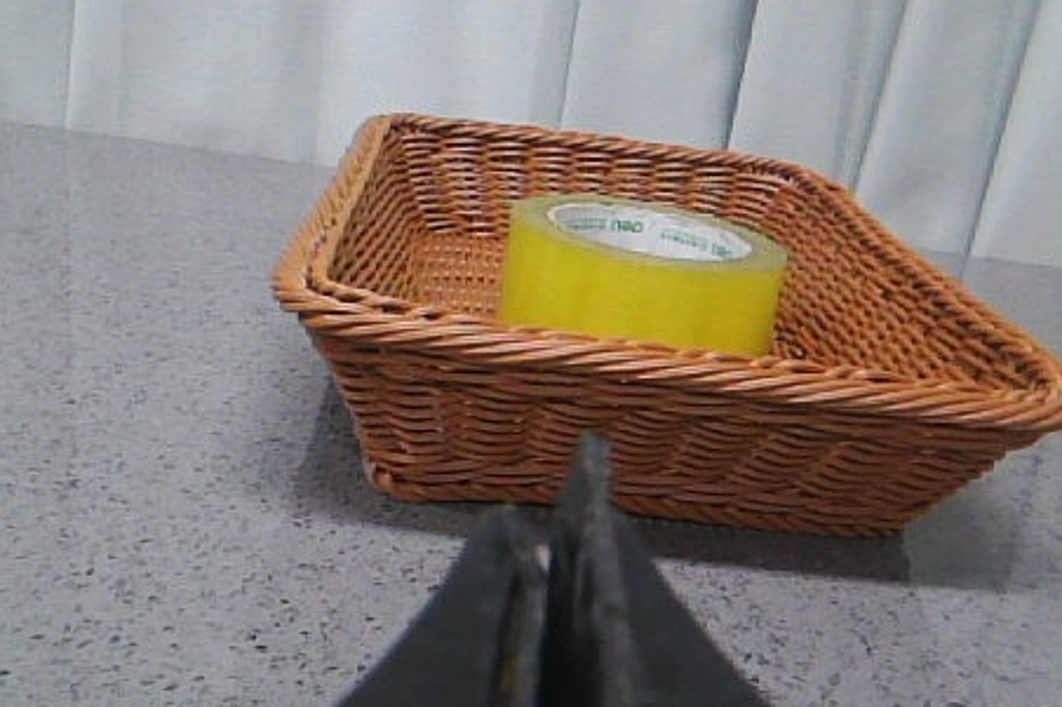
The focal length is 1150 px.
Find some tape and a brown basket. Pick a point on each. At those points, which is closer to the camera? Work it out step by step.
Tape: pixel (595, 266), depth ≈ 40.7 cm
Brown basket: pixel (894, 388), depth ≈ 31.3 cm
Comparison: 31.3 < 40.7
Closer to the camera: brown basket
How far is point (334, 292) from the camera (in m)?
0.306
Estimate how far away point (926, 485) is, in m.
0.345
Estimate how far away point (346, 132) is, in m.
0.764
